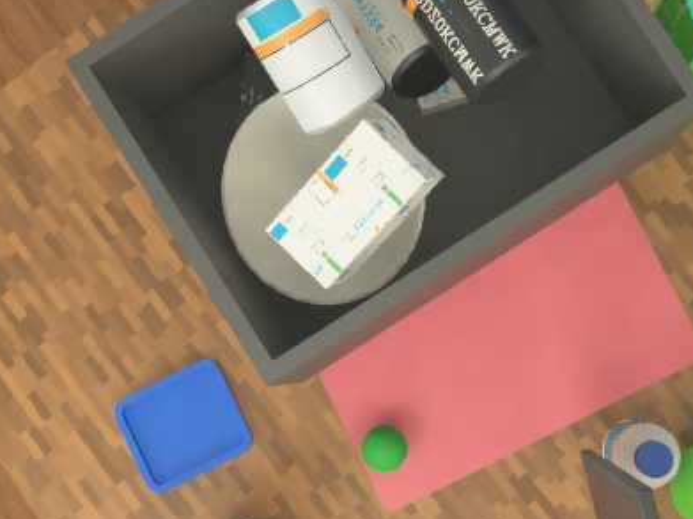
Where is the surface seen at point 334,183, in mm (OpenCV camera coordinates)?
(-9, -58, 948)

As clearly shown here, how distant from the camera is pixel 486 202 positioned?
1.159 m

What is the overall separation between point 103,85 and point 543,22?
1.394 ft

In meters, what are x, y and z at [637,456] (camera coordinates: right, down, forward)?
(0.236, 0.159, 1.001)

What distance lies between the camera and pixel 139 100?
1.115 meters

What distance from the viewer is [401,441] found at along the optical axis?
1116 millimetres

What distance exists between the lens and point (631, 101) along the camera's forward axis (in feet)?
3.603

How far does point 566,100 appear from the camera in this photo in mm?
1160

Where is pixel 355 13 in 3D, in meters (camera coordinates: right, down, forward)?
(0.008, -0.212, 1.074)

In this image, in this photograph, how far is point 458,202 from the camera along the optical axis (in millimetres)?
1161

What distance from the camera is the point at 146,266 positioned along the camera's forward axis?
118.6cm

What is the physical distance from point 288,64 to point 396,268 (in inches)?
7.69

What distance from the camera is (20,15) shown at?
81.34 inches

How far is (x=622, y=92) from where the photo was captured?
1109mm
